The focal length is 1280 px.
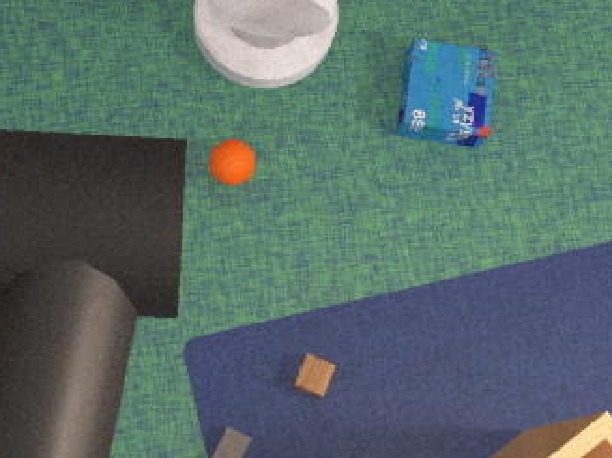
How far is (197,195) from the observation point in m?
1.203

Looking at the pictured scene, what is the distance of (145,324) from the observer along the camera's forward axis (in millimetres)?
1171

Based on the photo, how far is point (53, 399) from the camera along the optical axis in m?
0.609

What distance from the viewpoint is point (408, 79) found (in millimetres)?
1206

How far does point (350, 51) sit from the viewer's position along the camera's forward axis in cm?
125.1

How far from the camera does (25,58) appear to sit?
121.3cm

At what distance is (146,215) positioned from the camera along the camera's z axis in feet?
2.072

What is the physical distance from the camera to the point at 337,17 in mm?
1224
